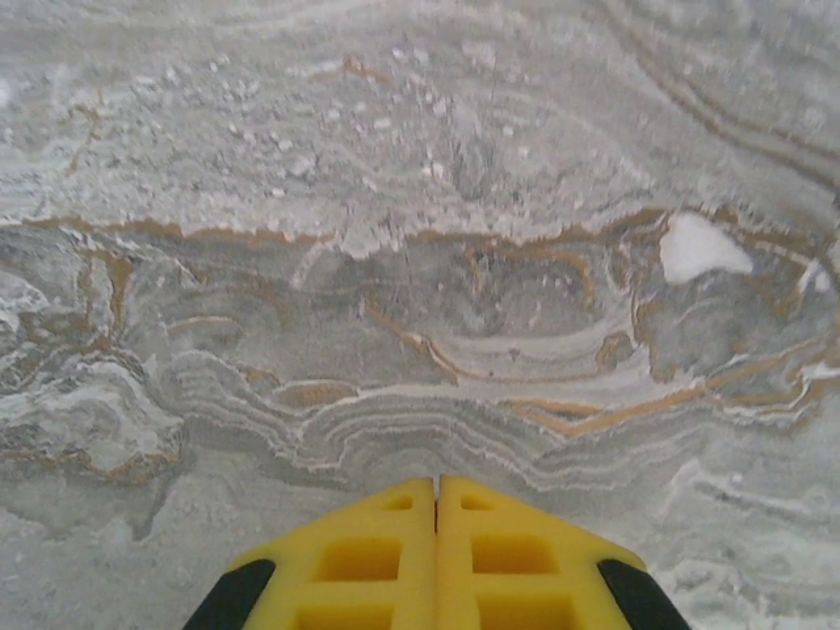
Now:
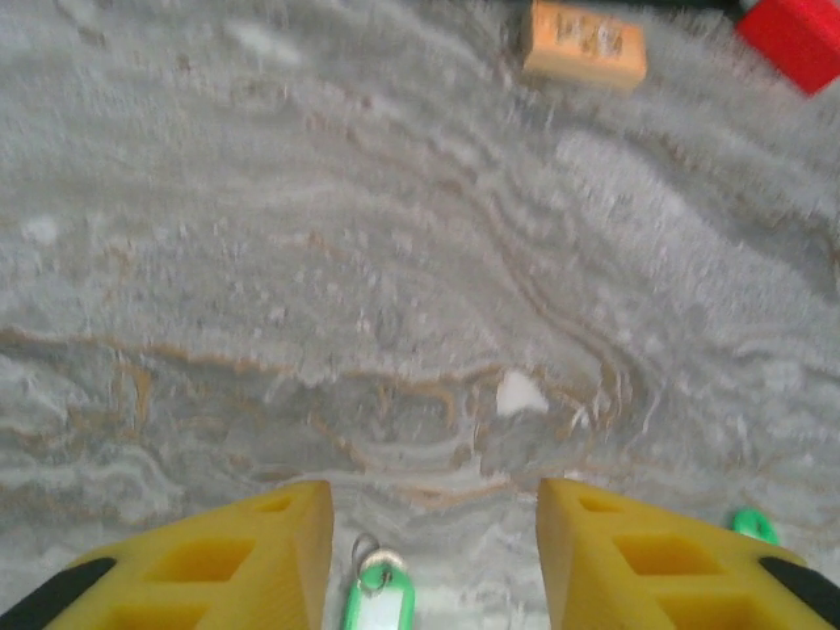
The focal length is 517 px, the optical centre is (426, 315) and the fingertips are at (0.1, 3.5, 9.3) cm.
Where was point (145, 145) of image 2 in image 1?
out of view
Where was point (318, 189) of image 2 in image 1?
[352, 4]
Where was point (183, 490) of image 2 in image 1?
[179, 422]
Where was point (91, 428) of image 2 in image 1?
[50, 340]
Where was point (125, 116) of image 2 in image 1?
out of view
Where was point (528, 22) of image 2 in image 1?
out of view
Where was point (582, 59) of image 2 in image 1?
out of view
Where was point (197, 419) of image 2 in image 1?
[196, 318]
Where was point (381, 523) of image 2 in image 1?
[492, 464]
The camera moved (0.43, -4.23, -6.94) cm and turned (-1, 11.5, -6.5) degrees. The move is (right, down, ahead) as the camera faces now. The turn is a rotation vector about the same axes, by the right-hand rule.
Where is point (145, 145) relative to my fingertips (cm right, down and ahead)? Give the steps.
In image 1: out of view, so can't triangulate
Depth by eye ≈ 19.1 cm
Right of the camera ≈ -10.5 cm
Down from the camera ≈ -6.4 cm
From the fingertips = (right, down, depth) − fingertips = (-10.5, -6.4, 19.1) − (0.1, 3.5, 9.3) = (-10.6, -9.9, 9.8) cm
Would closing now pinch that exact spot? no
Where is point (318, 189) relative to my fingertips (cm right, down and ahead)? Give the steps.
In image 1: (352, 4)
Lens distortion: small
With the camera's turn undone = (352, 4) rotated by (1, -11.5, 6.5) degrees = (279, -35)
Parallax in y = -35 − 189 = -224 px
Pixels from centre = -35 − 315 = -350 px
Depth = (focal length × move down − pixels from centre × move ahead) / parallax = (517 × (-4.23) − (-350) × (-6.94)) / (-224) = (-2186.91 − 2429) / (-224) = -4615.91 / (-224) = 20.6 cm
Right of the camera = (x − centre x) × depth / focal length = (318 − 426) × 20.6 / 517 = -4.3 cm
Down from the camera = (y − centre y) × depth / focal length = (189 − 315) × 20.6 / 517 = -5.0 cm
From the fingertips = (right, down, depth) − fingertips = (-4.3, -5.0, 20.6) − (0.1, 3.5, 9.3) = (-4.4, -8.5, 11.3) cm
Would closing now pinch that exact spot? no
